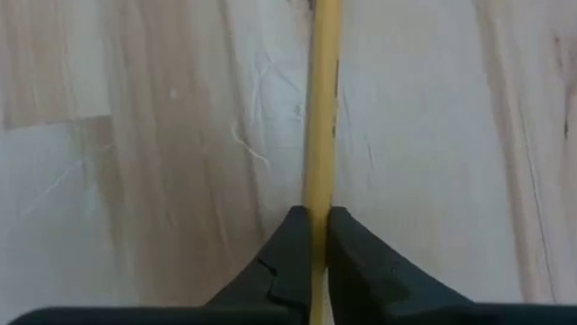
[INFO] camera range to the spot at column 147, row 148: 9.1 cm
[INFO] depth to the yellow pencil near column 320, row 96: 9.5 cm
[INFO] the spot at column 503, row 16 distance from lens: 10.6 cm
[INFO] the spot at column 283, row 173 depth: 9.7 cm
[INFO] camera depth of the spot at column 165, row 127: 9.2 cm
[INFO] the spot at column 540, row 215/the spot at column 130, row 13 farther from lens: the spot at column 540, row 215
[INFO] the spot at column 213, row 202 camera depth: 9.4 cm
